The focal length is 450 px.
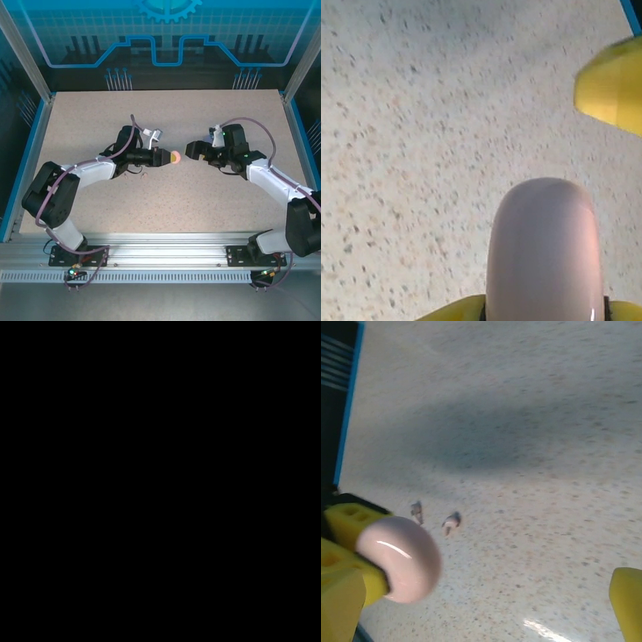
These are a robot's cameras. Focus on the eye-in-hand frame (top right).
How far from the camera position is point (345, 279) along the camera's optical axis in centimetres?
21.0

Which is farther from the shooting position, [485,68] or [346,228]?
[485,68]

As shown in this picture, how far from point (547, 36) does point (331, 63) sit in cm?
22.0

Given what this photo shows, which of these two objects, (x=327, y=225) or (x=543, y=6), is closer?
(x=327, y=225)

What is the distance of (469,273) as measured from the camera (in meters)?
0.264

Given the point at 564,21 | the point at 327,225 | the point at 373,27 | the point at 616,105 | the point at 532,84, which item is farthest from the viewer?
the point at 564,21

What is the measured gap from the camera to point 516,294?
0.233 feet

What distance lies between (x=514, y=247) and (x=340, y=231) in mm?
157

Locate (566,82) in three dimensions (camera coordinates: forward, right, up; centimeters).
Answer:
(40.1, 7.6, 7.1)

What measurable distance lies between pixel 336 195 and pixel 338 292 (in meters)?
0.043

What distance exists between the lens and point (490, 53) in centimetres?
32.9

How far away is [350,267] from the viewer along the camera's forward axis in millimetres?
213

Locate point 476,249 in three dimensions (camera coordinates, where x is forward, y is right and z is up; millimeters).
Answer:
(273, -3, -53)

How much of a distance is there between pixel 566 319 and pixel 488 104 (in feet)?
0.828

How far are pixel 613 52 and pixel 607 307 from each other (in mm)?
130

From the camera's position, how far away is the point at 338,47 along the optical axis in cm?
23.8

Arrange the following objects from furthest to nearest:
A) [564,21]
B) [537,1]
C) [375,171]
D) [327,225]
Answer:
[564,21] > [537,1] > [375,171] > [327,225]

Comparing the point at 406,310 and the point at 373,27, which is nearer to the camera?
the point at 406,310

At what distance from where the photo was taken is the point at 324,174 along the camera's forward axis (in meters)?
0.215

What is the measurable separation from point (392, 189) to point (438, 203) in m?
0.031

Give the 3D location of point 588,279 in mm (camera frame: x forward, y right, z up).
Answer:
(72, 17, -19)

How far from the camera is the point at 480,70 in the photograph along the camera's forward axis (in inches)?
12.45

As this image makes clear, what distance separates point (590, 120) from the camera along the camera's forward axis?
1.382ft
